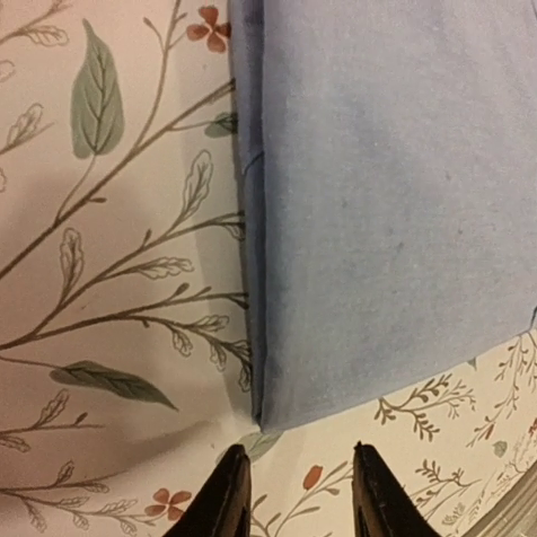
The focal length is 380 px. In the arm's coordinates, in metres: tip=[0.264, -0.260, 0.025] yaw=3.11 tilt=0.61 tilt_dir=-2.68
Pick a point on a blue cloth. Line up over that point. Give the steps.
Blue cloth: at (421, 138)
Spot straight below the gripper: (264, 422)
Error right in the picture ~ 0.059 m
Error up in the picture ~ 0.090 m
Picture right, in the arm's axes = (cos(yaw), sin(yaw)) = (cos(3.11), sin(3.11)) = (-1.000, 0.032)
Picture up, in the arm's axes = (-sin(yaw), cos(yaw)) = (-0.032, -1.000)
Move = error right * picture right + error up * picture up = 0.059 * (-1.000, 0.032) + 0.090 * (-0.032, -1.000) = (-0.062, -0.088) m
Goal = tip + move = (0.264, -0.260) + (-0.062, -0.088) = (0.202, -0.348) m
Length of the move = sqrt((-0.062)**2 + (-0.088)**2) = 0.108 m
Already lined up (within 0.02 m)? 0.108 >= 0.02, so no
